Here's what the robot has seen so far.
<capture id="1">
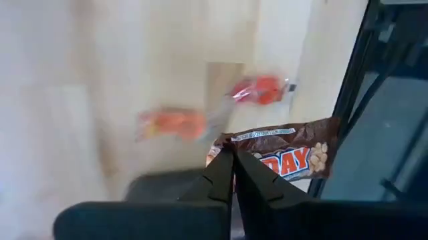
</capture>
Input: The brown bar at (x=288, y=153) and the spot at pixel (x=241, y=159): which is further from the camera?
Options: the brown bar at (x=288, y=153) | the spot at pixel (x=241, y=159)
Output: the brown bar at (x=288, y=153)
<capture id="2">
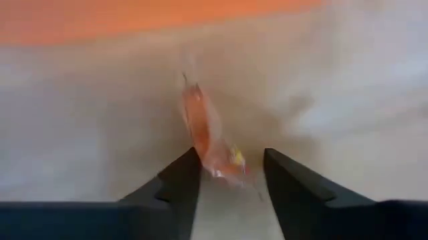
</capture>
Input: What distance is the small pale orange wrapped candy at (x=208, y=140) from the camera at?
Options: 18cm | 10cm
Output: 10cm
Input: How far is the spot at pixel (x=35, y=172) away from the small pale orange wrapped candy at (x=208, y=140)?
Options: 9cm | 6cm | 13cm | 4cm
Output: 9cm
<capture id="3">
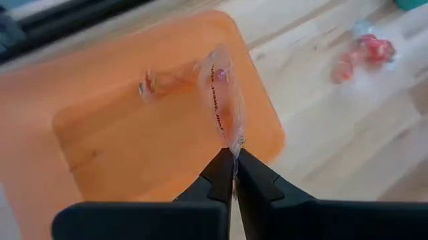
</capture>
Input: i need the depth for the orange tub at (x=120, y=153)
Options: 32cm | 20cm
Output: 20cm
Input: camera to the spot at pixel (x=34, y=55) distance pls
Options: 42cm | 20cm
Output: 20cm
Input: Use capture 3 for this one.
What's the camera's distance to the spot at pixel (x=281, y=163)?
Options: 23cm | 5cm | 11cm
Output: 23cm
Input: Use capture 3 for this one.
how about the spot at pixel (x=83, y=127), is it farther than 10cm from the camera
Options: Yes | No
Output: Yes
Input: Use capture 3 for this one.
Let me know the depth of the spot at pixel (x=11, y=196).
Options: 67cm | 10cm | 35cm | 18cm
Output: 18cm
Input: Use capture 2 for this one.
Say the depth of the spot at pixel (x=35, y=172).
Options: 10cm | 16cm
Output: 10cm
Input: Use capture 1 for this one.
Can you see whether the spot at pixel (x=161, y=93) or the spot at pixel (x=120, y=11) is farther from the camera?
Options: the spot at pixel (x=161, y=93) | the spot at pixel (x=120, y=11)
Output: the spot at pixel (x=161, y=93)
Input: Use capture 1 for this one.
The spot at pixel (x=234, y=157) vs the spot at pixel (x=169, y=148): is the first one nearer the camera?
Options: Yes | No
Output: Yes
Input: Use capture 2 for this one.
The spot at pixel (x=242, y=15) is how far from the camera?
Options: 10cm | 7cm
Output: 10cm
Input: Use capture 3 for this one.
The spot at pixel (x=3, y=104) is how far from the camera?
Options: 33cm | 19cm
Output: 19cm
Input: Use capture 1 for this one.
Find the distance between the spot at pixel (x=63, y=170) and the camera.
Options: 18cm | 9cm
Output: 18cm
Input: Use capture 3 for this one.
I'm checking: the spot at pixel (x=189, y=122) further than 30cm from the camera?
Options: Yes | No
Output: No
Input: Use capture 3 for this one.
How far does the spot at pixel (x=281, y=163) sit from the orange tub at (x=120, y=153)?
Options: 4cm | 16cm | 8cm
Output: 16cm
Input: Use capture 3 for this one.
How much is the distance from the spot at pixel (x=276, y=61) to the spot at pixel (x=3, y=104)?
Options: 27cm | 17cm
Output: 27cm
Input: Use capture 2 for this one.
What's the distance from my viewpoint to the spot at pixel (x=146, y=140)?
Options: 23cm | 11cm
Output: 11cm
